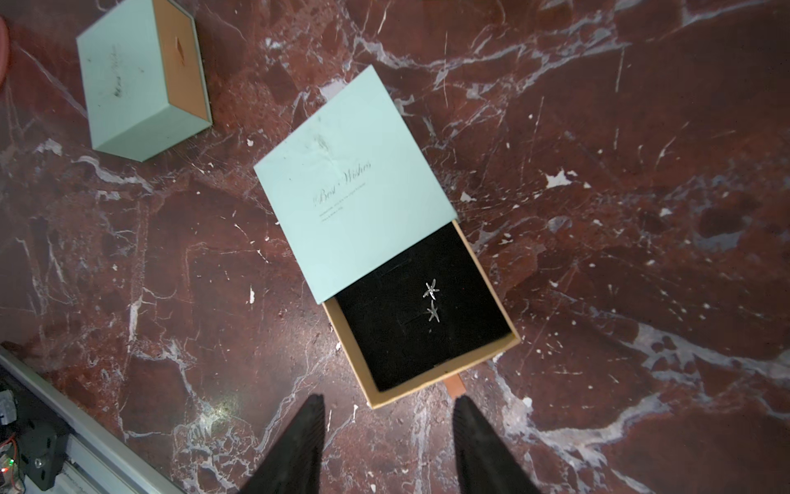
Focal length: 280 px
Operator: How far must the fingertips go to be at the earrings seen at <432, 289>? Report lengths in cm. No need to be exact. Leave out the unit.
Robot: 7
Operator: What's the camera depth reading for the open drawer seen at <347, 348>? Report lengths in cm. No need to be exact. Leave out the unit.
Robot: 16
Operator: Left or right of the gripper: the open drawer seen at <347, 348>?
Robot: left
